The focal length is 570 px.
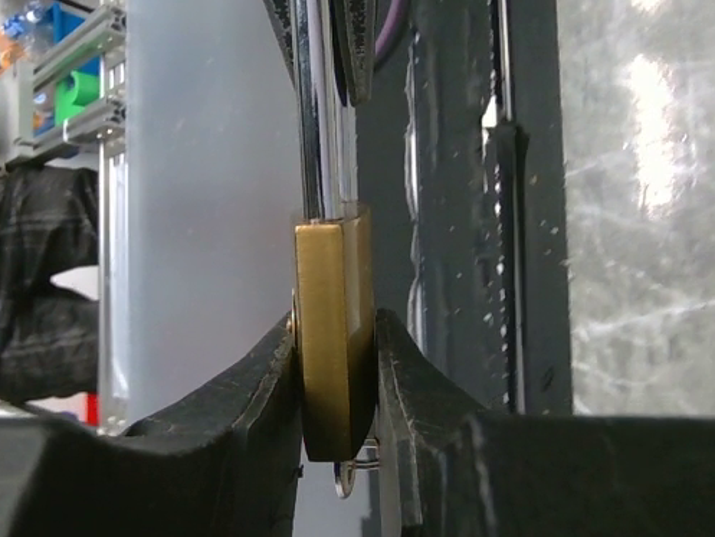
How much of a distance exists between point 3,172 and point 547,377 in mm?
880

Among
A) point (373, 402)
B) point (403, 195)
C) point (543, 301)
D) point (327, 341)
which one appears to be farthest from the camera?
point (403, 195)

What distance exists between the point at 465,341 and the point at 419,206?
9.8 cm

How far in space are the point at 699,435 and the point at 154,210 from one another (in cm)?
66.3

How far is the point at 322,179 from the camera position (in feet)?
0.365

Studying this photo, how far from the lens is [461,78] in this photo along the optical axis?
1.224ft

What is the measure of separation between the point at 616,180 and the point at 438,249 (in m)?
0.121

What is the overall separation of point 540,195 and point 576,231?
3.4 centimetres

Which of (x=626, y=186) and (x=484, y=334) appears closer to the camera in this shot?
(x=626, y=186)

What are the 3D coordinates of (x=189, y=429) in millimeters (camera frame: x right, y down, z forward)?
(-22, 21, 74)

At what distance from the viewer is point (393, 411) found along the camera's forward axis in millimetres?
84

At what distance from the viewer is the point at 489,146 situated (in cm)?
36.0

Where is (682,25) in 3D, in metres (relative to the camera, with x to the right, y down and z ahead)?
(0.169, -0.126, 0.286)

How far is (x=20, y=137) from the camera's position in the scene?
2.749 ft

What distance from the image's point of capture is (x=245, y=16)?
532mm

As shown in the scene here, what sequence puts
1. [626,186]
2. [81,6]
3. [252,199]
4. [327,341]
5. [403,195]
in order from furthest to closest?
[81,6] > [252,199] > [403,195] > [626,186] > [327,341]

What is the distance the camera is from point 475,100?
0.367 meters

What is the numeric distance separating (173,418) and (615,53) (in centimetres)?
31.9

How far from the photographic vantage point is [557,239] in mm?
336

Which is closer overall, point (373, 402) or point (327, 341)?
point (373, 402)

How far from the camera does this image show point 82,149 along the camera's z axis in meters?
0.800

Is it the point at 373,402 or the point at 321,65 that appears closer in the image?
the point at 373,402

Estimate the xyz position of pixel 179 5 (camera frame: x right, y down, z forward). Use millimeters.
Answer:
(-197, -291, 614)
